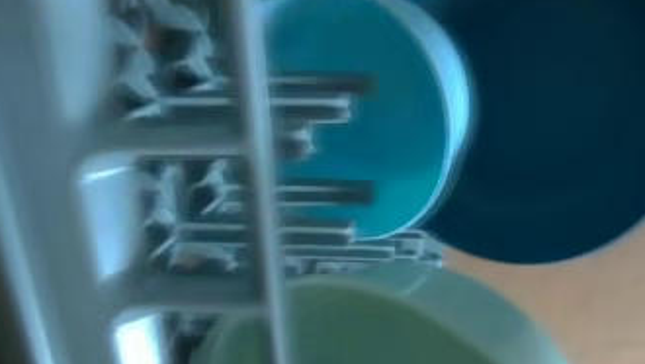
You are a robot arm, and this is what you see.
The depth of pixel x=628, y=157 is 36 cm.
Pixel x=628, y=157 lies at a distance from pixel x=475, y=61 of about 11 cm.
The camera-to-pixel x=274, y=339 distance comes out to 15 cm.
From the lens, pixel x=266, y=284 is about 15 cm away.
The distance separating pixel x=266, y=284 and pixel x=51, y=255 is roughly 5 cm.
